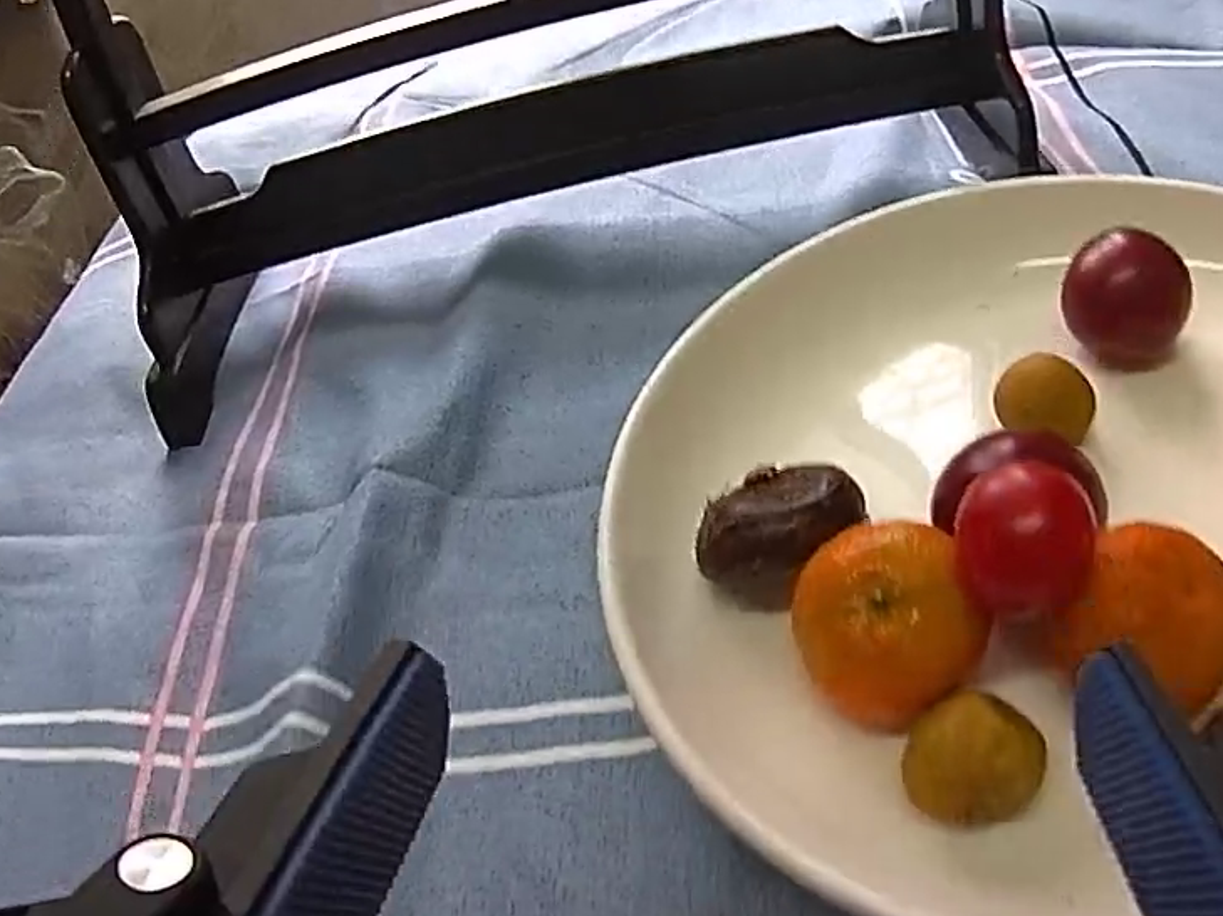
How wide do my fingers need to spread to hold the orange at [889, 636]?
3.5 centimetres
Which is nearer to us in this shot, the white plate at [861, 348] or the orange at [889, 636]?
the orange
